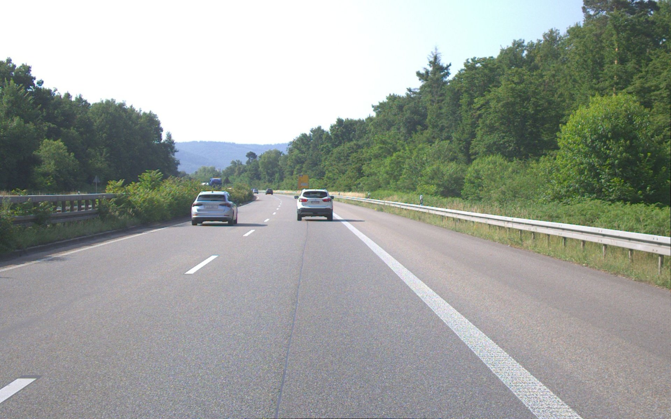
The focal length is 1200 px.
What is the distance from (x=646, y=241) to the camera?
22250 mm

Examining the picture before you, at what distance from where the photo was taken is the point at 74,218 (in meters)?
36.2

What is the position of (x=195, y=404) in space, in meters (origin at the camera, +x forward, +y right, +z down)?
(8.63, -0.99, 1.43)

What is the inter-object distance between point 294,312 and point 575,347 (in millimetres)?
4281

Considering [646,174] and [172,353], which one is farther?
[646,174]

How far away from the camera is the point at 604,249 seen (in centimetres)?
2564

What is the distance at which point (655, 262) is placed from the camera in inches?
839

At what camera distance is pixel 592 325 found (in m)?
13.8

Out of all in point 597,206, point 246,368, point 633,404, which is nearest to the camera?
point 633,404

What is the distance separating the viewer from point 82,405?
28.4 feet

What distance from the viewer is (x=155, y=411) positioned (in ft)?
27.2

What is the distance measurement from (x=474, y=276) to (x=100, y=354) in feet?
36.8

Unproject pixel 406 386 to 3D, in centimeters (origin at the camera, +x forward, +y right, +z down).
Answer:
(941, 58, 141)

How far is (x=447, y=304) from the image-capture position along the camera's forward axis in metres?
16.1

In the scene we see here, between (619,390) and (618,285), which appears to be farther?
(618,285)

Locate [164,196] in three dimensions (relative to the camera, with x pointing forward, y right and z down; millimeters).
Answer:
(50959, -7173, -391)

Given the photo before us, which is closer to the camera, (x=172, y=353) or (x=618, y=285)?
(x=172, y=353)

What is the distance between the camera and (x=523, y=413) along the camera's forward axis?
8307 millimetres

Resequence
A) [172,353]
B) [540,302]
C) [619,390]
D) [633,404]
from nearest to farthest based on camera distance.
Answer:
[633,404]
[619,390]
[172,353]
[540,302]

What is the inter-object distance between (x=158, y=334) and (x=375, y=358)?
2633 mm

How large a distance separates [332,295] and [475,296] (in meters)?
2.08

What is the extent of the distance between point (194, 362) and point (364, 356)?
1571 millimetres

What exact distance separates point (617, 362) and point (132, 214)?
35203 millimetres
